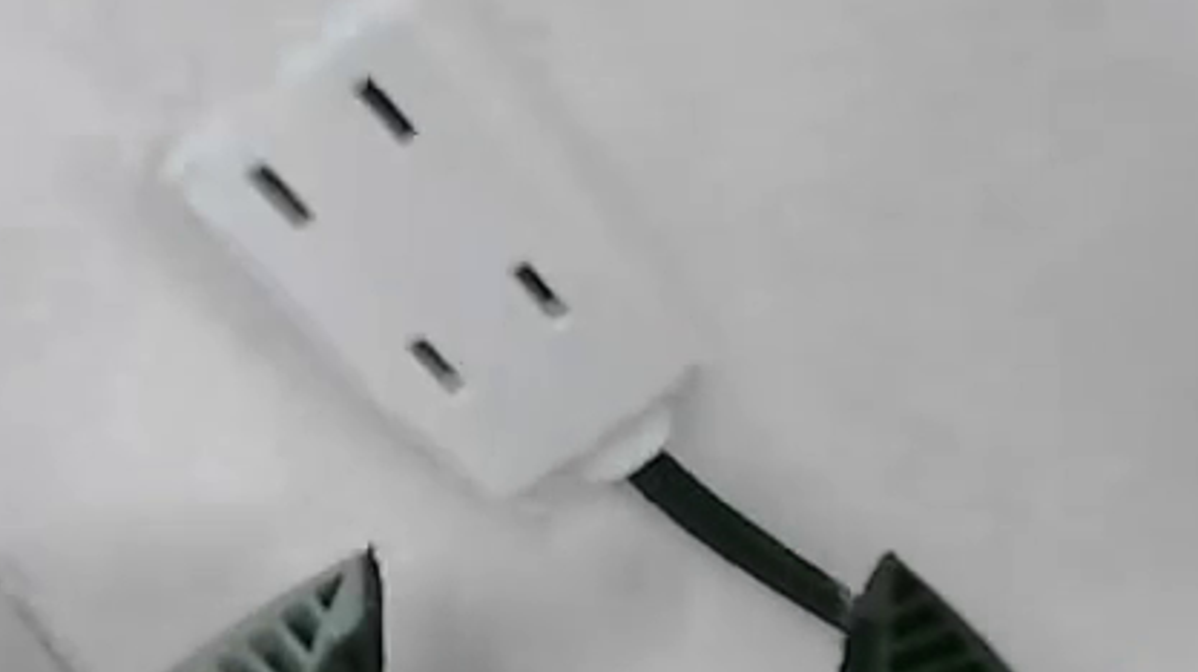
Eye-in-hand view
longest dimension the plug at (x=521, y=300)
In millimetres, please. 60 mm
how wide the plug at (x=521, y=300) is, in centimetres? 3.4 cm
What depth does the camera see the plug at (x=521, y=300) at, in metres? 0.143 m
